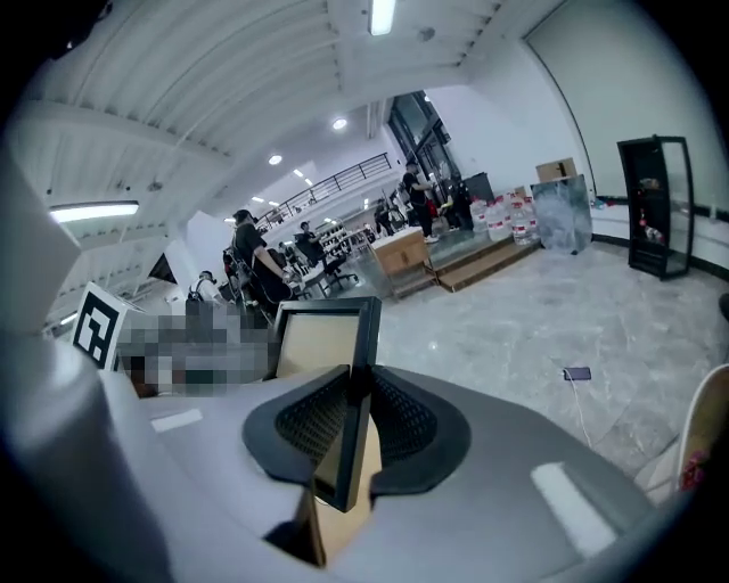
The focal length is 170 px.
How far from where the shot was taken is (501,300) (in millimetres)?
1314

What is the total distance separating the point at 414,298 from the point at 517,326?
4.032 feet

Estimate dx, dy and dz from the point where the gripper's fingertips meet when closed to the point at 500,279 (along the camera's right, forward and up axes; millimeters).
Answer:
(1479, 1466, 132)

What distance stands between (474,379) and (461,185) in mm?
2932

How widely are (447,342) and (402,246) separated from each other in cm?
117.0

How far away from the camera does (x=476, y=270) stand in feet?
5.942

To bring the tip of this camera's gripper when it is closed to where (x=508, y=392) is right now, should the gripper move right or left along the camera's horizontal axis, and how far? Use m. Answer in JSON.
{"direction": "right", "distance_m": 0.773}

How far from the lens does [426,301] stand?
192.4 centimetres

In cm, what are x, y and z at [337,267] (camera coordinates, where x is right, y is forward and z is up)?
(-44.5, 289.4, 33.9)

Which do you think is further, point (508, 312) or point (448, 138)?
point (448, 138)

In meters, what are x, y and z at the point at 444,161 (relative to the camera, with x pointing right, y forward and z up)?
(2.233, 3.880, 3.478)

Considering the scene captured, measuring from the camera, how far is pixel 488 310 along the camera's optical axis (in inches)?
51.34

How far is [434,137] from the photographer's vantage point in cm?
369.6

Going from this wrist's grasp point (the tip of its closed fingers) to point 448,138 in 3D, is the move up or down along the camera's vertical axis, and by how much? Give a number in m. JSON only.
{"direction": "up", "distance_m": 3.865}

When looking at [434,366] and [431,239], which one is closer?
[434,366]

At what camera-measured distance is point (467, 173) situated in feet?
9.868

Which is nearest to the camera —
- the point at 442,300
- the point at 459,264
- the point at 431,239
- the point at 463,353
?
the point at 463,353

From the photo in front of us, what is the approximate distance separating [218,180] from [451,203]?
4223 mm

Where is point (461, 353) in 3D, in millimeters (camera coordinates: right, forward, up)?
(689, 1074, -470)

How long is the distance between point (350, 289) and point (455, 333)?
1678 millimetres

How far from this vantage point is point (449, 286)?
1.830 m

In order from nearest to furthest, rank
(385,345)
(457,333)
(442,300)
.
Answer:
1. (457,333)
2. (385,345)
3. (442,300)

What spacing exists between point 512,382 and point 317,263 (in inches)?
110.68

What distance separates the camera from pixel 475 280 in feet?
5.802

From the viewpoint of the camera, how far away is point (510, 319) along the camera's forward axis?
1080mm

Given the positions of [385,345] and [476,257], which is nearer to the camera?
[385,345]

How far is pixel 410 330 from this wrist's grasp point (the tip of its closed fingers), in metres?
1.584
